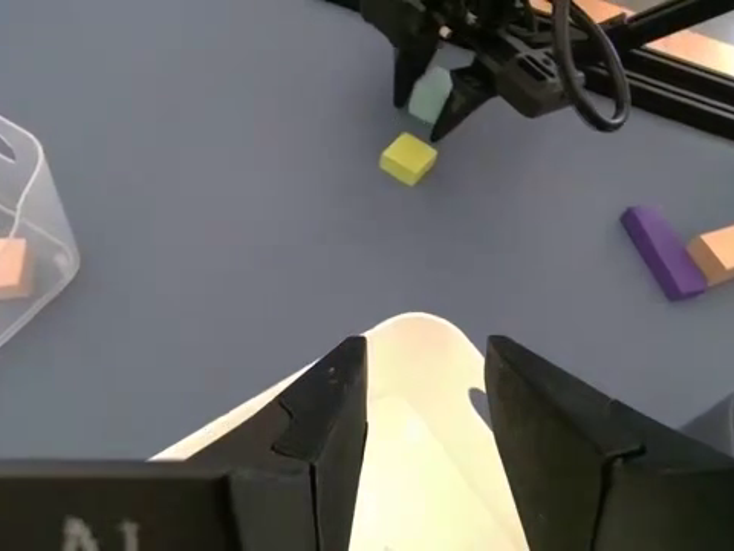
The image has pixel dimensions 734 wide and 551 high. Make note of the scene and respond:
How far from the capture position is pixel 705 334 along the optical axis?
1.067 ft

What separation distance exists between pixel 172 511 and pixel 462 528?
23.8 cm

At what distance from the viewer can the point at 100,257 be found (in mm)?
293

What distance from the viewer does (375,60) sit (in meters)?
0.428

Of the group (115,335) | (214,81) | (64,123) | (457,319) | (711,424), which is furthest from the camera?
(214,81)

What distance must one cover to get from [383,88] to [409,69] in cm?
5.0

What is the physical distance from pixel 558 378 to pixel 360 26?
0.443 metres

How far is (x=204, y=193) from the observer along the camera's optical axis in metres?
0.328

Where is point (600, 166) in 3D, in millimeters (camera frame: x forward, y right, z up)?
(398, 190, 89)

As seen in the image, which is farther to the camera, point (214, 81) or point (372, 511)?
point (214, 81)

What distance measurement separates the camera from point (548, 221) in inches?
14.13

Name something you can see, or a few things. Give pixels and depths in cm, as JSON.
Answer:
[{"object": "purple bar", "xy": [659, 251], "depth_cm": 34.0}]

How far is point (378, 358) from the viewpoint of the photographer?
226 millimetres

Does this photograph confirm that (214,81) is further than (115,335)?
Yes

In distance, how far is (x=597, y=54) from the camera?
432 millimetres

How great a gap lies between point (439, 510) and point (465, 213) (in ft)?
0.645

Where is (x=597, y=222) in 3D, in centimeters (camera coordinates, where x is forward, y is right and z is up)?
(36.5, 17.2, 3.9)

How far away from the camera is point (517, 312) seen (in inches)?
12.35
